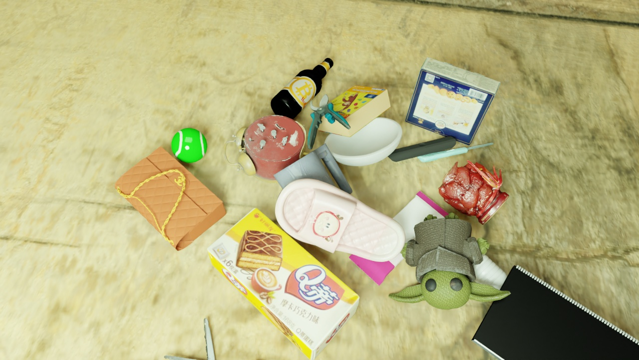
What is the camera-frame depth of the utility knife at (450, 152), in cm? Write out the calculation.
Opposite edges: (419, 160), (493, 143)
Actual span across the line of sight ~ 15.2 cm
Span in the image = sqrt((493 - 419)**2 + (160 - 143)**2) = 76 px
Focal length ~ 460 px
Depth = focal length * actual span / span in the image = 460 * 15.2 / 76 = 92.0 cm
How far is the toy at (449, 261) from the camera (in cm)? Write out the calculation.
Opposite edges: (389, 294), (509, 294)
Actual span across the line of sight ~ 19.2 cm
Span in the image = 509 - 389 = 120 px
Depth = focal length * actual span / span in the image = 460 * 19.2 / 120 = 73.6 cm
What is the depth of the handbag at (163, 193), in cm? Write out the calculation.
Opposite edges: (136, 164), (204, 231)
Actual span across the line of sight ~ 16.8 cm
Span in the image = sqrt((204 - 136)**2 + (231 - 164)**2) = 95 px
Depth = focal length * actual span / span in the image = 460 * 16.8 / 95 = 81.3 cm
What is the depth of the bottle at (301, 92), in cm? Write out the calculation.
Opposite edges: (331, 59), (276, 114)
Actual span across the line of sight ~ 16.6 cm
Span in the image = sqrt((331 - 276)**2 + (114 - 59)**2) = 78 px
Depth = focal length * actual span / span in the image = 460 * 16.6 / 78 = 97.9 cm
